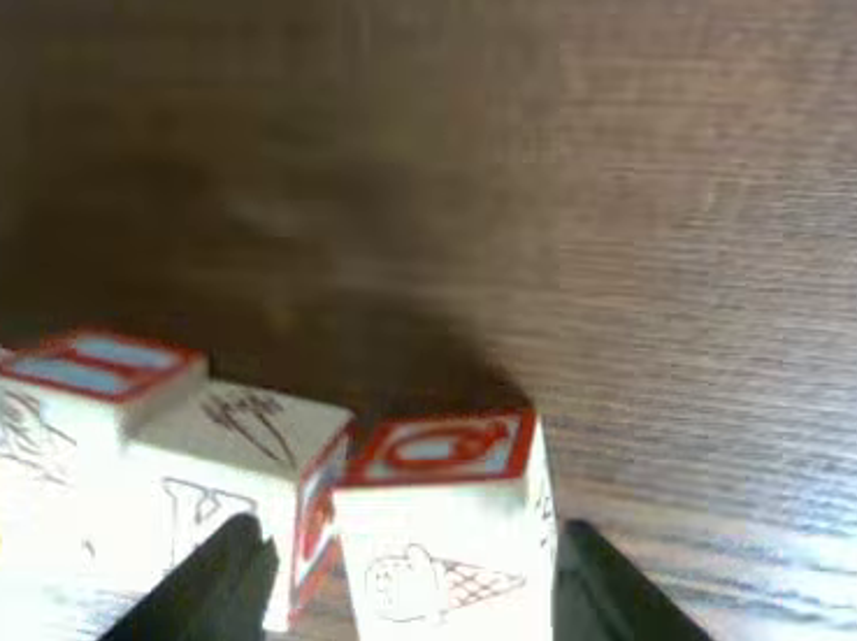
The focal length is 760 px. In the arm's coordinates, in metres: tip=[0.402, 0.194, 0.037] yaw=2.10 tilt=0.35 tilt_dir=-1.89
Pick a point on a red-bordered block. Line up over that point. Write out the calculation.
Red-bordered block: pixel (454, 447)
Spot straight below the gripper: (422, 515)
Error right in the image ≈ 0.003 m
Error up in the image ≈ 0.004 m
Image right, in the arm's axes = (cos(yaw), sin(yaw)) = (cos(2.10), sin(2.10)) = (-0.505, 0.863)
Image up, in the arm's axes = (-sin(yaw), cos(yaw)) = (-0.863, -0.505)
Move = error right × image right + error up × image up = 0.003 × (-0.505, 0.863) + 0.004 × (-0.863, -0.505) = (-0.005, 0.001) m
Goal = tip + move = (0.402, 0.194) + (-0.005, 0.001) = (0.397, 0.195) m
Distance to move = √((-0.005)² + 0.001²) = 0.005 m
Lined up already (within 0.02 m)? 0.005 < 0.02, so yes
